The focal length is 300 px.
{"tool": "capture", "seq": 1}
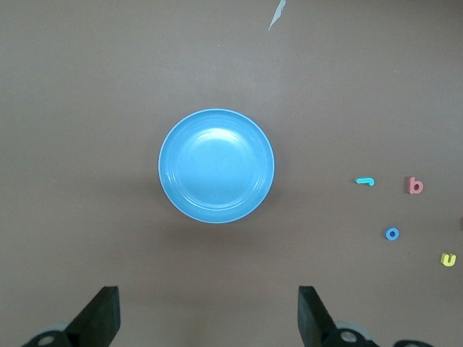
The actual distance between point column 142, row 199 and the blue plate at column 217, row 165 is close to 6 inches.
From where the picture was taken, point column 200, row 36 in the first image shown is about 20 inches away.
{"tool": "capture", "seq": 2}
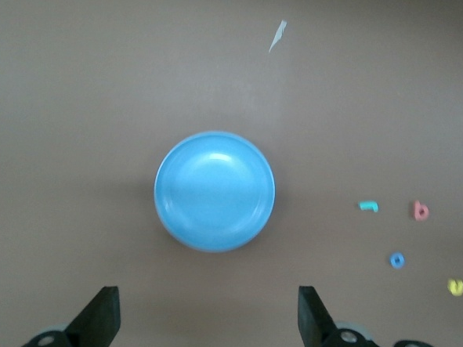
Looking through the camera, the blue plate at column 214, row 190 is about 20 inches away.
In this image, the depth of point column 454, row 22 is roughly 20 inches.
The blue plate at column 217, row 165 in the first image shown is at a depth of 21 inches.
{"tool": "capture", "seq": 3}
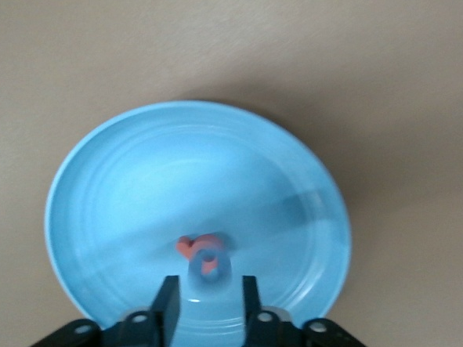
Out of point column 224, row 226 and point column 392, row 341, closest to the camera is point column 224, row 226.
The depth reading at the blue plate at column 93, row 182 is 8 inches.
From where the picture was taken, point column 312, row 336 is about 4 inches away.
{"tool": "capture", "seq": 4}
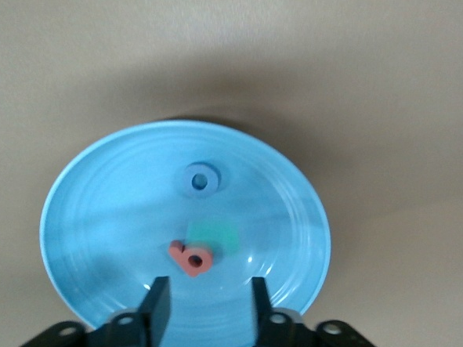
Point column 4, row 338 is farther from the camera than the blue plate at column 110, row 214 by 2 inches.
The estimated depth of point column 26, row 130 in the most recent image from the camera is 8 inches.
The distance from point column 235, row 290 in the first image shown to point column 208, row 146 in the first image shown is 11 inches.
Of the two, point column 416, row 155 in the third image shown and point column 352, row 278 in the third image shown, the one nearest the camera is point column 416, row 155 in the third image shown.
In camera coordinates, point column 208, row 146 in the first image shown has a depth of 21 inches.
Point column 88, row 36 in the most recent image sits 7 inches from the camera.
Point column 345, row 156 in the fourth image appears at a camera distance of 8 inches.
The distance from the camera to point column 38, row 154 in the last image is 8 inches.
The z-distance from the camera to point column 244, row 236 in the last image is 9 inches.
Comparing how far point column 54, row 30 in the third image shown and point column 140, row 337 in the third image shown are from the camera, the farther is point column 54, row 30 in the third image shown.
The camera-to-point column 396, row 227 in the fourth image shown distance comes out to 9 inches.
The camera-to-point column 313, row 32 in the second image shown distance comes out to 20 inches.
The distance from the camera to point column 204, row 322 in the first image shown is 23 inches.
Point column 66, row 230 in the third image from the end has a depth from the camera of 20 inches.
